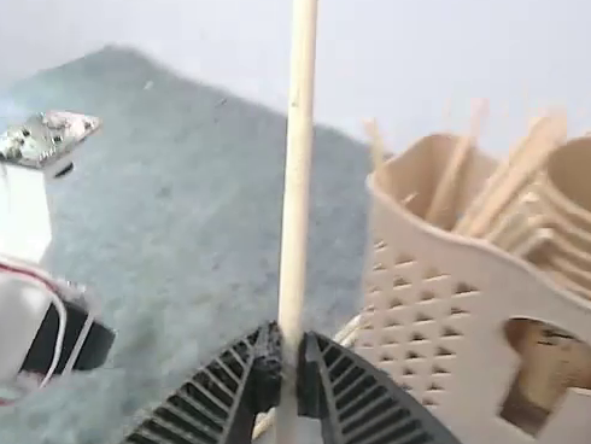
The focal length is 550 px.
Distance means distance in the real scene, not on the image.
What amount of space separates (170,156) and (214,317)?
8.56 inches

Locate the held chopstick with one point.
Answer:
(298,124)

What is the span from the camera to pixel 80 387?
13.69 inches

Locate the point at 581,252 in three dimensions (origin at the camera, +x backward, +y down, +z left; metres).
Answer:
(-0.203, 0.012, -0.108)

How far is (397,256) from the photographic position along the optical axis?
261mm

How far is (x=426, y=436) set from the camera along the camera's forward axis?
0.09 meters

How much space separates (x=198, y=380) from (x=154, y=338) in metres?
0.28

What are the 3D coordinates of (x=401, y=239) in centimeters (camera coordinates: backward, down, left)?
(-25.5, 0.8, -4.9)

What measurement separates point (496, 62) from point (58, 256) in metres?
0.40

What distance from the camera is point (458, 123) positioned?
0.52 metres

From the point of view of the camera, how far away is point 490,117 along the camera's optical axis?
496mm

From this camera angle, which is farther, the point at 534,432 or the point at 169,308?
the point at 169,308

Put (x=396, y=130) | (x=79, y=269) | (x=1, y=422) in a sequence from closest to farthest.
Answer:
(x=1, y=422) → (x=79, y=269) → (x=396, y=130)

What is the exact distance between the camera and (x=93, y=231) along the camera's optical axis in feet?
1.50

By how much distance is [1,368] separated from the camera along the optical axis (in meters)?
0.23

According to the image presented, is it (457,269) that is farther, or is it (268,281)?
(268,281)

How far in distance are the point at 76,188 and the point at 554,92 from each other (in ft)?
1.39

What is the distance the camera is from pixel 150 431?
9.2 centimetres
